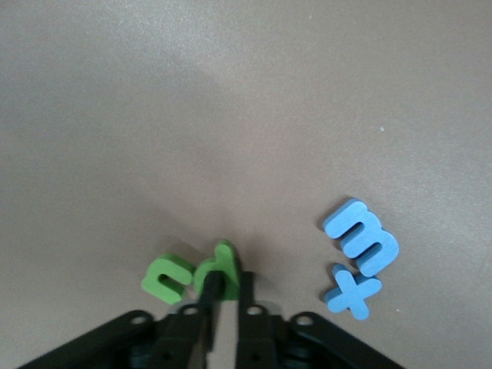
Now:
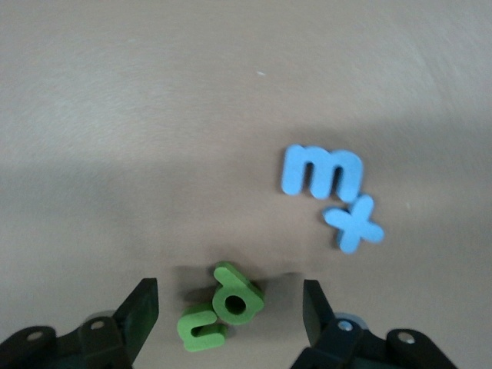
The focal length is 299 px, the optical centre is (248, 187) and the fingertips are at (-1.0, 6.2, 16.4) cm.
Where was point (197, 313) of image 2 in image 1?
[178, 266]
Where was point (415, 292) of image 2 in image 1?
out of view
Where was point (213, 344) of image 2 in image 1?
[166, 298]
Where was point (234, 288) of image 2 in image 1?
[224, 270]
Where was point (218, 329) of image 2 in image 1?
[180, 291]
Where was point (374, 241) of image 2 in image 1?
[356, 317]
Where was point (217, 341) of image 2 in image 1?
[171, 299]
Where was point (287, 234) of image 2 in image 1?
[295, 259]
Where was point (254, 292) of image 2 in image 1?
[236, 285]
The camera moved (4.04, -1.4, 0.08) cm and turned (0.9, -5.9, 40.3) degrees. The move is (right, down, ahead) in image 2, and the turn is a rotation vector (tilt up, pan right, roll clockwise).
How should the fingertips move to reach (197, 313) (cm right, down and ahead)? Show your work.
Match in image 1: (178, 266)
Lens distortion: small
Corrected for the turn = (178, 266) rotated by (-0.9, 5.9, -40.3) degrees = (276, 286)
Parallax in x = 276 − 197 = 79 px
Pixels from centre = 276 − 248 = 28 px
Depth = (focal length × move right − pixels from centre × move ahead) ÷ parallax = (299 × 4.04 − 28 × 0.08) ÷ 79 = (1207.96 − 2.24) ÷ 79 = 1205.72 ÷ 79 = 15.3 cm
Right of the camera = (x − centre x) × depth ÷ focal length = (197 − 248) × 15.3 ÷ 299 = -2.6 cm
Down from the camera = (y − centre y) × depth ÷ focal length = (313 − 187) × 15.3 ÷ 299 = 6.4 cm
Offset = (right, down, depth) − fingertips = (-2.6, 6.4, 15.3) − (-1.0, 6.2, 16.4) = (-1.6, 0.2, -1.1) cm
Between the fingers? yes
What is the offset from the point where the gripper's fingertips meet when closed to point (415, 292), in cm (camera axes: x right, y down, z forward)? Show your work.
Match in image 1: out of view, so can't triangulate
Depth by eye ≈ 15.6 cm
Right of the camera = (x − centre x) × depth ÷ focal length = (415 − 248) × 15.6 ÷ 299 = 8.7 cm
Down from the camera = (y − centre y) × depth ÷ focal length = (292 − 187) × 15.6 ÷ 299 = 5.5 cm
Offset = (right, down, depth) − fingertips = (8.7, 5.5, 15.6) − (-1.0, 6.2, 16.4) = (9.7, -0.7, -0.8) cm
Between the fingers? no
